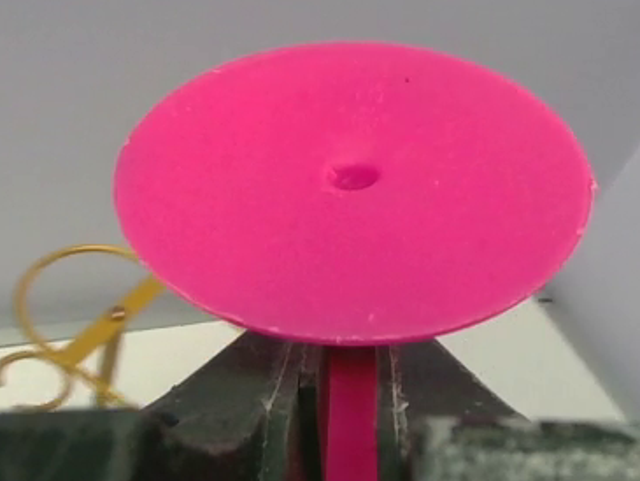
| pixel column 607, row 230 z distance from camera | 104.7 cm |
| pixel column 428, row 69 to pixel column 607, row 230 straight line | 102.1 cm |
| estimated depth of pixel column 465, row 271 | 9.2 cm |
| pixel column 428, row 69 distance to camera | 12.3 cm |
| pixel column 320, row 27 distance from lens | 61.9 cm |
